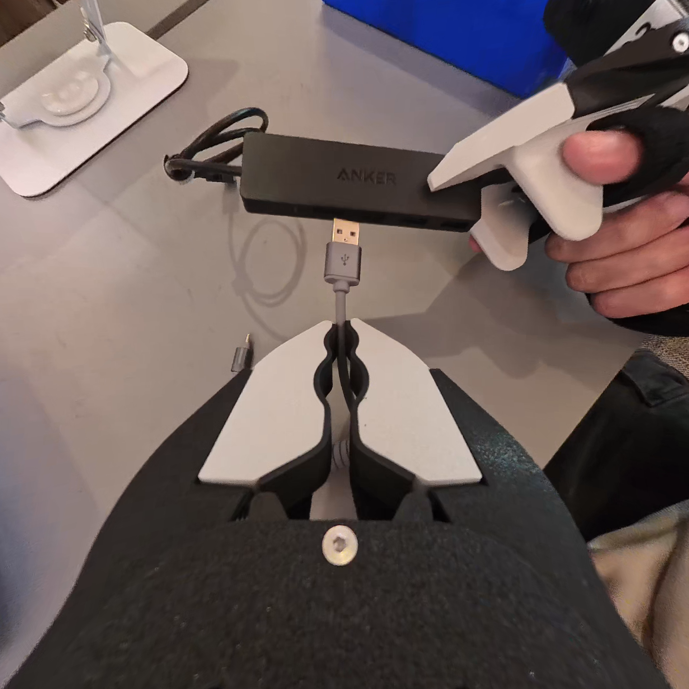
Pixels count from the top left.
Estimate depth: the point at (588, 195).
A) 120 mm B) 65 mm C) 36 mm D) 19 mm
A) 120 mm
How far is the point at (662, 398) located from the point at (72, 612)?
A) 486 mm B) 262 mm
A) 486 mm
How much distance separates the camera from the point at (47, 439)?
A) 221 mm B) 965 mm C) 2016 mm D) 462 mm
A) 221 mm
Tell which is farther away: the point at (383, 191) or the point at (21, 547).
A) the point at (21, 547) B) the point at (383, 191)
A) the point at (21, 547)
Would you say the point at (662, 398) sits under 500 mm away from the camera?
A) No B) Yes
B) Yes
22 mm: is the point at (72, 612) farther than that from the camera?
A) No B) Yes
B) Yes
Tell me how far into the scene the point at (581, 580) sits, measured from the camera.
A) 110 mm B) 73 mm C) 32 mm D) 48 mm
D) 48 mm
